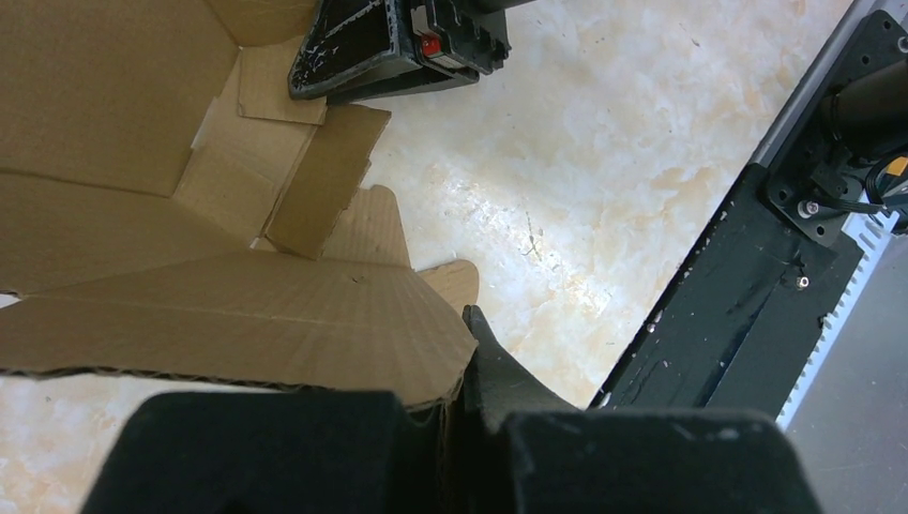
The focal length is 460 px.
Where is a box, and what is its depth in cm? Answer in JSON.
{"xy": [168, 165], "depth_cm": 23.0}
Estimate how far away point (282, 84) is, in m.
0.25
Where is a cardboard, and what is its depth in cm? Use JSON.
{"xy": [266, 102], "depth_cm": 25.3}
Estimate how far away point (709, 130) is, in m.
0.33
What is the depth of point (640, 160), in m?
0.32
